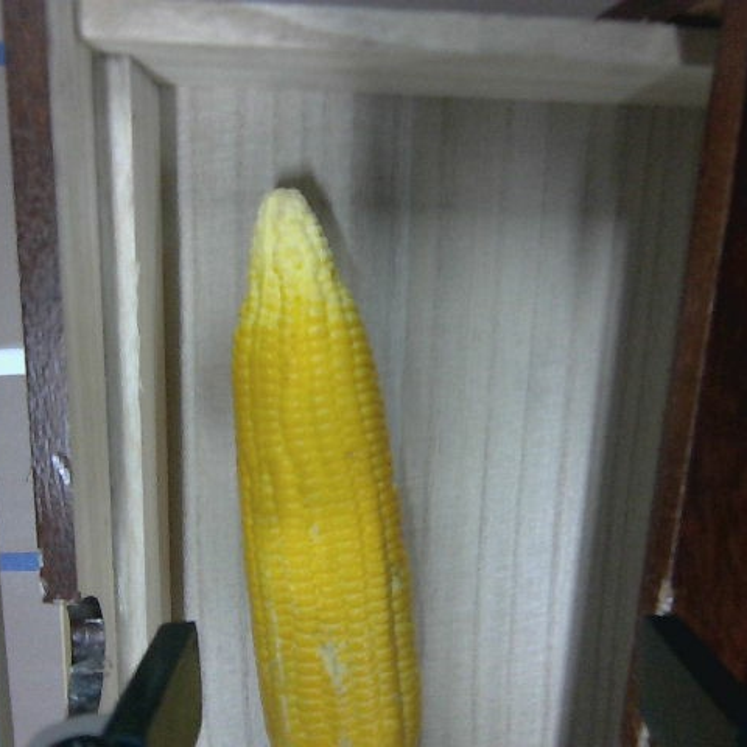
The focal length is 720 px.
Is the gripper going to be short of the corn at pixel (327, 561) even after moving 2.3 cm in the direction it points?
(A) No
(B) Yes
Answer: B
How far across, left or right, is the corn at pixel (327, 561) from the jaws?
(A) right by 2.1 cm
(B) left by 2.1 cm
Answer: B
